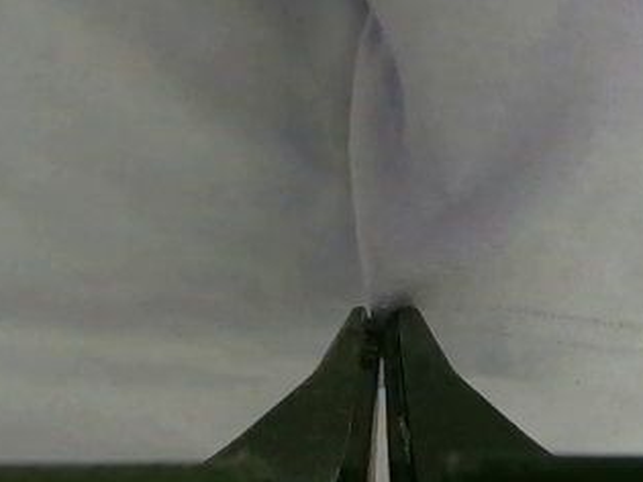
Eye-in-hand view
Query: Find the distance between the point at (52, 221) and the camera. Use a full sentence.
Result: The point at (52, 221) lies at roughly 20.0 cm from the camera.
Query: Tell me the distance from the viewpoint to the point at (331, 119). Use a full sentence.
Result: The z-distance from the camera to the point at (331, 119) is 17.5 cm.
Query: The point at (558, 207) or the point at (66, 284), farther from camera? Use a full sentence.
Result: Between the point at (558, 207) and the point at (66, 284), the object deeper in the scene is the point at (66, 284).
